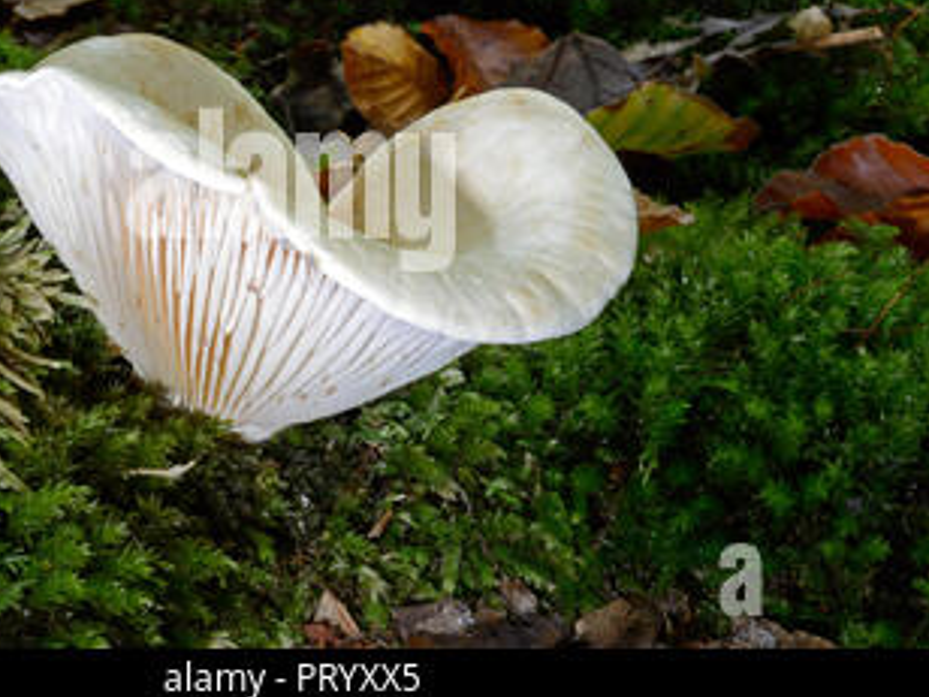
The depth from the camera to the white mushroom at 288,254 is 25 cm.
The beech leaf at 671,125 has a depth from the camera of 36 cm.
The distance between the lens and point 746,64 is 41 cm.
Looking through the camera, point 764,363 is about 31 cm away.
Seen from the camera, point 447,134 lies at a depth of 29 cm.
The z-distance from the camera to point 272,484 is 29 cm.
